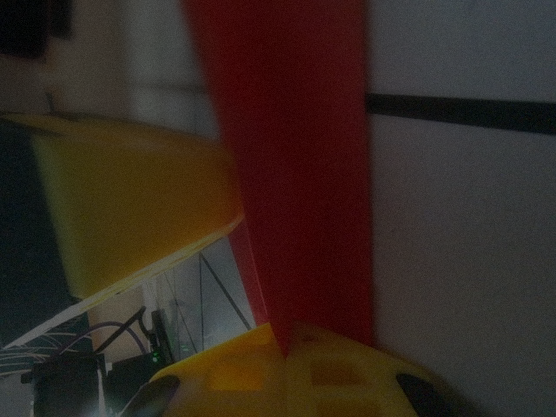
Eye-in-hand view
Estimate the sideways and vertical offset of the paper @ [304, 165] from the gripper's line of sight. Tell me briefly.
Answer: 0.4 centimeters right and 4.6 centimeters up, roughly.
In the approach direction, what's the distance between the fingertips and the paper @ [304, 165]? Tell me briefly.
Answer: Approximately 1.0 centimeters.
